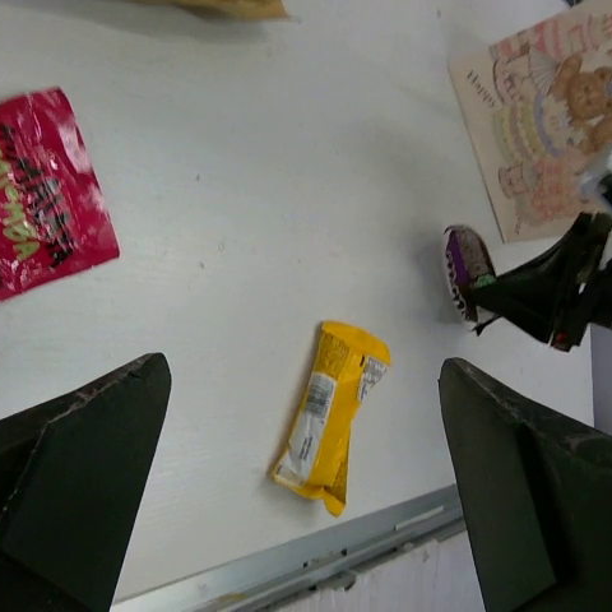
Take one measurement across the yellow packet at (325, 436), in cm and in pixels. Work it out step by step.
Real size ≈ 12.7 cm
Edge pixels: (305, 496), (362, 331)
Size in the image = √((362 − 305)² + (496 − 331)²) = 175 px
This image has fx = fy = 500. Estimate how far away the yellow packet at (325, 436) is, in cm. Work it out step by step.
Depth = focal length × real size ÷ size in the image = 500 × 12.7 ÷ 175 = 36.3 cm
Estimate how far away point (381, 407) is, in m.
0.424
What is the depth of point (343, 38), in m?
0.413
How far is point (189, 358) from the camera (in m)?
0.306
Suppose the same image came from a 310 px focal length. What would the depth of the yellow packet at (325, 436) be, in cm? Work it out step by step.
Depth = focal length × real size ÷ size in the image = 310 × 12.7 ÷ 175 = 22.5 cm
